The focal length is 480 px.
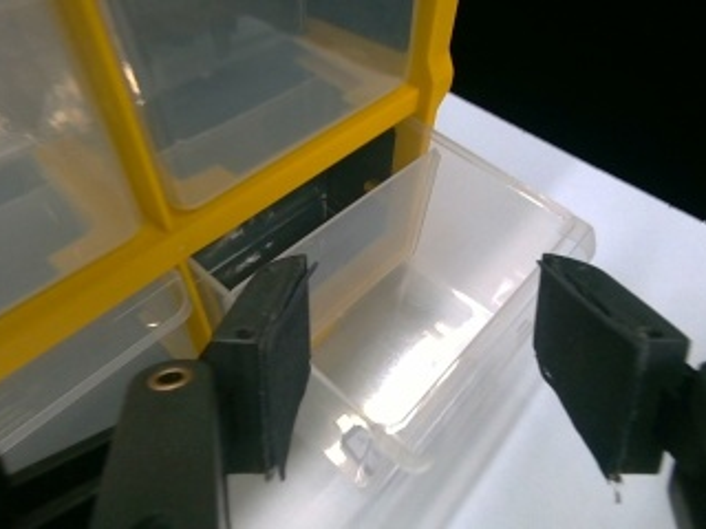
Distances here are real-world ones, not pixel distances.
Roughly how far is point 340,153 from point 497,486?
0.538 feet

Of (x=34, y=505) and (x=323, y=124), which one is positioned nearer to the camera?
(x=34, y=505)

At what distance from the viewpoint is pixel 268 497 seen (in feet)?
0.686

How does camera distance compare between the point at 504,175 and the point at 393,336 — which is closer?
the point at 504,175

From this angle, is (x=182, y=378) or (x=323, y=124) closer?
(x=182, y=378)

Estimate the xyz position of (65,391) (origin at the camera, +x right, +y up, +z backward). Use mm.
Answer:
(-80, -36, -137)

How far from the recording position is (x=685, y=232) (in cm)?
32.5

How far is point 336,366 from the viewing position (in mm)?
250

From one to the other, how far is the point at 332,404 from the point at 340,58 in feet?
0.390

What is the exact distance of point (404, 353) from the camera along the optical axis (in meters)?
0.256

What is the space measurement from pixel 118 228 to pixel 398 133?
13.2 centimetres

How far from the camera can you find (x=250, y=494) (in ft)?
0.689

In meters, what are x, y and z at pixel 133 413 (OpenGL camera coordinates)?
(-0.028, -0.019, -0.063)

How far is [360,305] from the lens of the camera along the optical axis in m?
0.274

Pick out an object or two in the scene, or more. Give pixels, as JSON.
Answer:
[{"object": "clear plastic drawer", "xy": [424, 320]}]

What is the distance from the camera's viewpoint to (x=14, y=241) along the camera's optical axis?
0.117 metres

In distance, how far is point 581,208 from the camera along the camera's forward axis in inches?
13.21

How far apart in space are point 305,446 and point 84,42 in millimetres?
181
